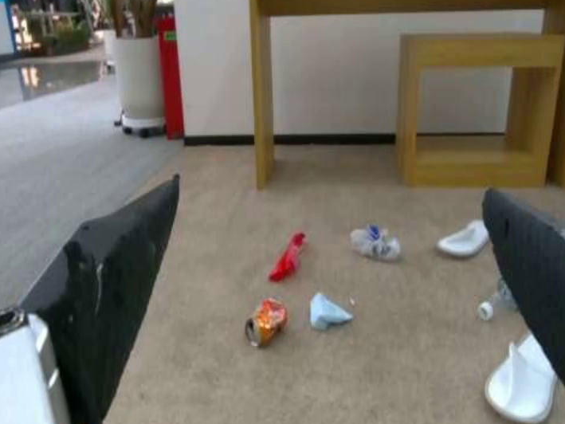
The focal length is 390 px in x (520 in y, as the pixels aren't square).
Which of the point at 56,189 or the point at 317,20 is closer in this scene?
the point at 56,189

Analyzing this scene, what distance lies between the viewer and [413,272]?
1.082 m

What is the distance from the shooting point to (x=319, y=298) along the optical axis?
953mm

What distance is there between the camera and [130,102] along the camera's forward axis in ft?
7.821

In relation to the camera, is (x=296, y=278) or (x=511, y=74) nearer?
(x=296, y=278)

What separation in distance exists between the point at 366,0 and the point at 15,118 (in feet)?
9.208

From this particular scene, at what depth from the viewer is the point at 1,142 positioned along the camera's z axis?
2500 millimetres

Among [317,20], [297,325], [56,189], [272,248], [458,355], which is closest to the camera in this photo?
[458,355]

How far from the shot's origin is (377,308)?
96.6 centimetres

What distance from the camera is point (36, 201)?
1680 millimetres

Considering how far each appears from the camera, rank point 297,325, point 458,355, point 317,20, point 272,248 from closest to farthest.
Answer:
point 458,355 → point 297,325 → point 272,248 → point 317,20

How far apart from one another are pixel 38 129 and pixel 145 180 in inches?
57.10

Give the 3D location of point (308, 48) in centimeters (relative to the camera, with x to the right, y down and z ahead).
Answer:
(14.3, -66.0, 206.0)

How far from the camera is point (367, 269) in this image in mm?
1112

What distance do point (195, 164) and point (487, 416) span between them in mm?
1589

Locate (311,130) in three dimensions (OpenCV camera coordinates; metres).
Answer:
(0.172, -0.343, 2.156)

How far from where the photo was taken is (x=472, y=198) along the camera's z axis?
1.470 metres

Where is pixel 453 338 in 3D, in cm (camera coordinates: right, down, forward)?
(38.9, 21.5, 85.9)

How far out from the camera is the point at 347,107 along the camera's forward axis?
6.917 ft

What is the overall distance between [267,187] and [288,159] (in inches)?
14.13

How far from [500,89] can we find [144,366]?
1985 millimetres

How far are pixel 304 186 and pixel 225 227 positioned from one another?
0.434 m

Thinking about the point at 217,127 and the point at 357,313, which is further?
the point at 217,127
